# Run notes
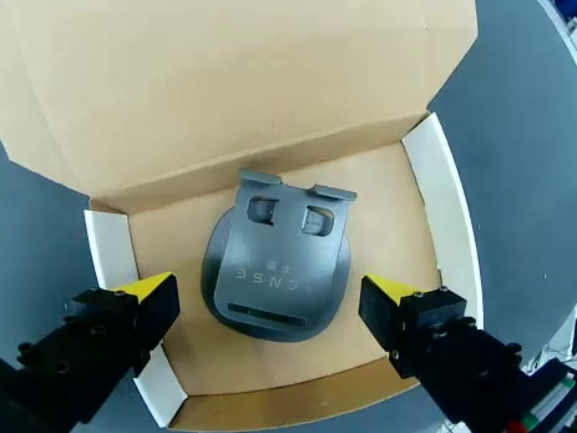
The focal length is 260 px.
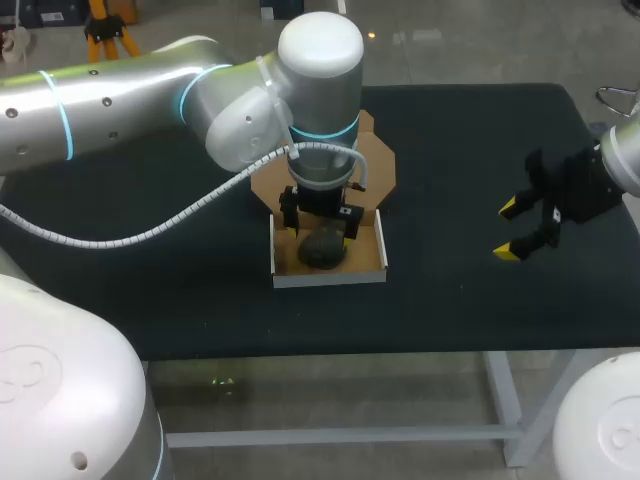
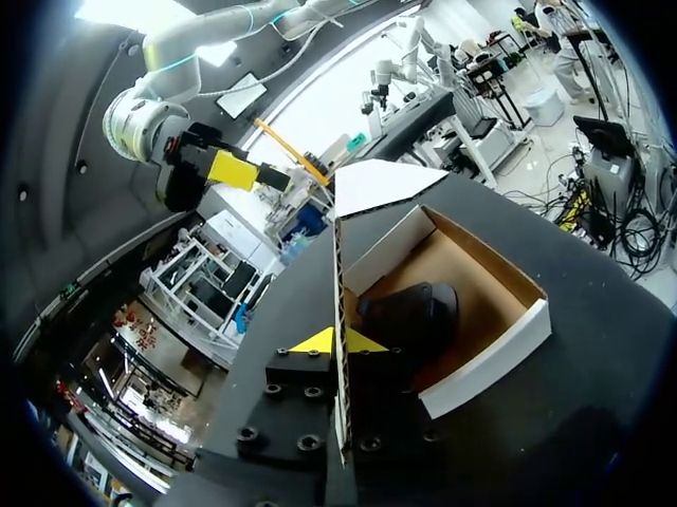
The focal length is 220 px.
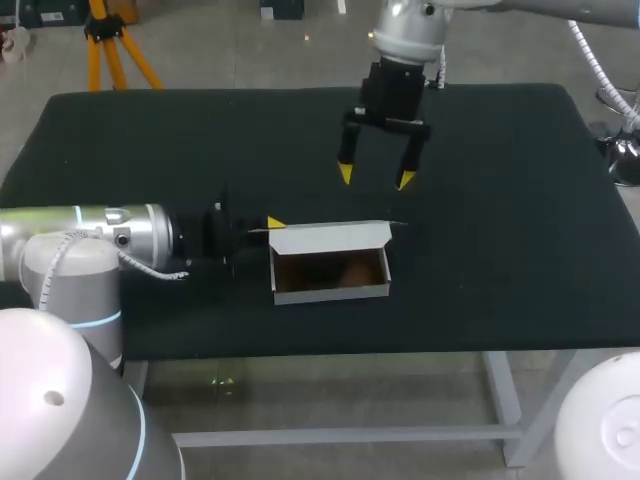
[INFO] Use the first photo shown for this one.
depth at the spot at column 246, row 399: 13.9 centimetres
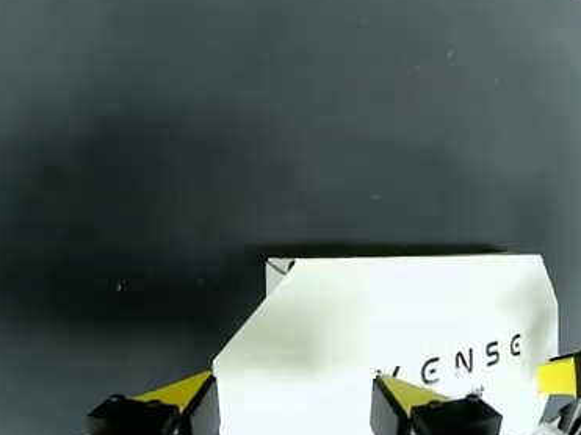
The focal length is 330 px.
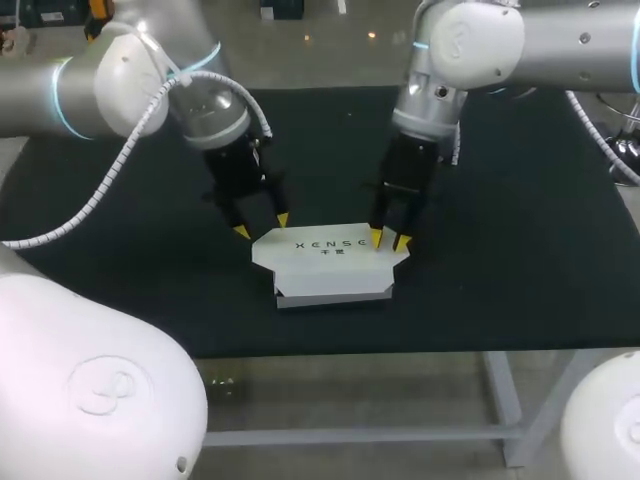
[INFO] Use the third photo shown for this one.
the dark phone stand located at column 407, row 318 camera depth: 16.6 centimetres
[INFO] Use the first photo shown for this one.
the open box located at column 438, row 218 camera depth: 13.9 centimetres
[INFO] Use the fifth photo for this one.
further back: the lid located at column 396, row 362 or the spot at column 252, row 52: The spot at column 252, row 52
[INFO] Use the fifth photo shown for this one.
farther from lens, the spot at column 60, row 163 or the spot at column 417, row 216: The spot at column 417, row 216
